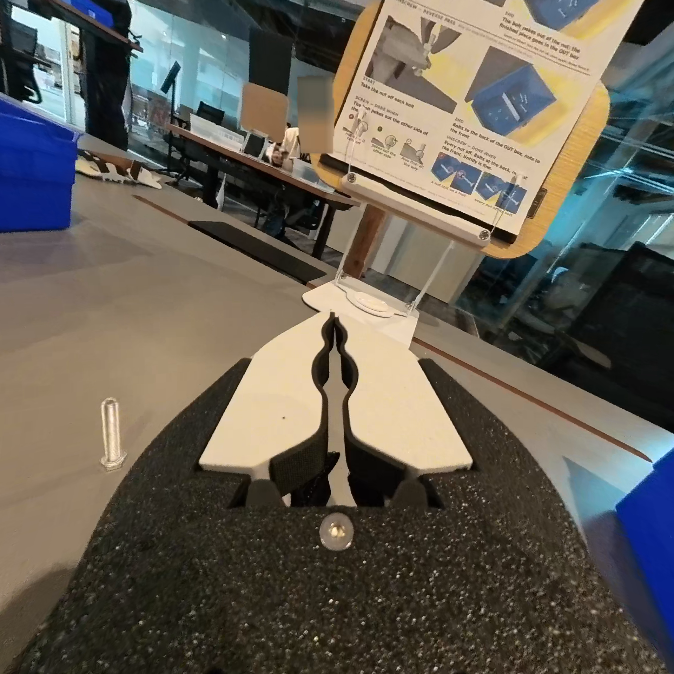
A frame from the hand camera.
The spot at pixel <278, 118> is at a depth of 65.8 inches.
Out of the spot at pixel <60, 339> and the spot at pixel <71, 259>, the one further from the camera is the spot at pixel <71, 259>.
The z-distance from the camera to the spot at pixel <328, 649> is 1.5 inches.
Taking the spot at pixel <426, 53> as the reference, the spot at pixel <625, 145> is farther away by 106.6 inches.
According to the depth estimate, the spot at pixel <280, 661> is 1.4 inches from the camera.
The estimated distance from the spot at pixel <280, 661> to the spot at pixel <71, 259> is 14.8 inches.
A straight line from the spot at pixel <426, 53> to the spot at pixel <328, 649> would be 20.8 inches long.
